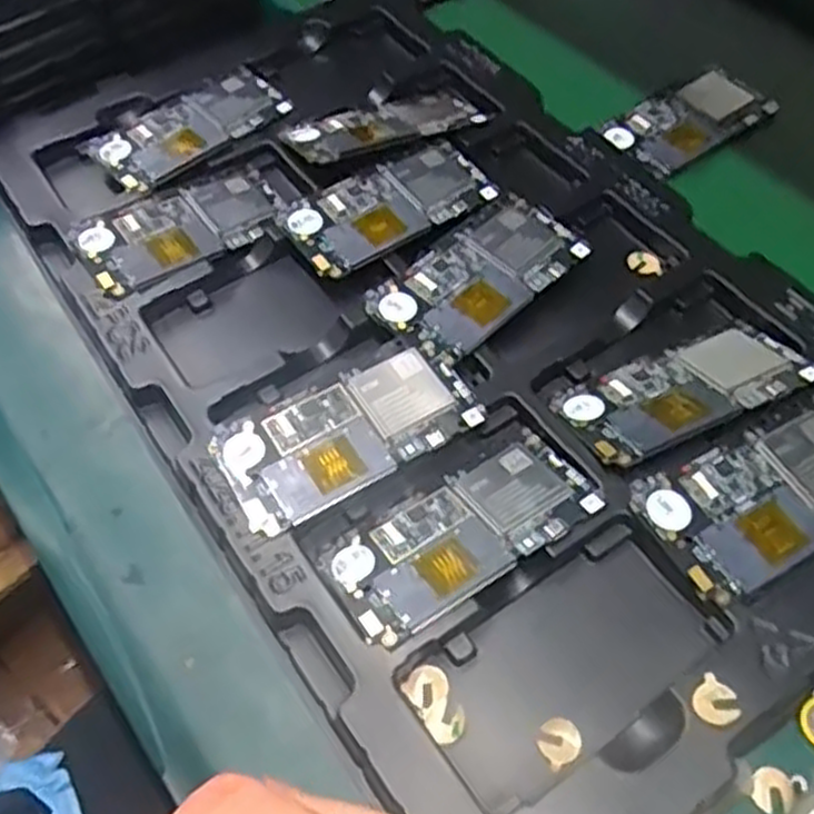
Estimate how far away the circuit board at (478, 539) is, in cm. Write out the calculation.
Endpoints: (344, 604), (567, 461)
Physical size ≈ 12.2 cm
Size in the image = √((567 − 344)² + (604 − 461)²) = 265 px
Focal length ≈ 850 px
Depth = focal length × physical size ÷ size in the image = 850 × 12.2 ÷ 265 = 39.1 cm
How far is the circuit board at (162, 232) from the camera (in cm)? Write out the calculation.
Endpoints: (85, 267), (279, 194)
Physical size ≈ 12.5 cm
Size in the image = √((279 − 85)² + (267 − 194)²) = 207 px
Depth = focal length × physical size ÷ size in the image = 850 × 12.5 ÷ 207 = 51.3 cm
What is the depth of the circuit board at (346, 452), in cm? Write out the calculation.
Endpoints: (230, 490), (457, 374)
Physical size ≈ 12.6 cm
Size in the image = √((457 − 230)² + (490 − 374)²) = 255 px
Depth = focal length × physical size ÷ size in the image = 850 × 12.6 ÷ 255 = 42.0 cm
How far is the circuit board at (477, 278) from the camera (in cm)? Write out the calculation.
Endpoints: (396, 334), (555, 220)
Physical size ≈ 11.0 cm
Size in the image = √((555 − 396)² + (334 − 220)²) = 196 px
Depth = focal length × physical size ÷ size in the image = 850 × 11.0 ÷ 196 = 47.7 cm
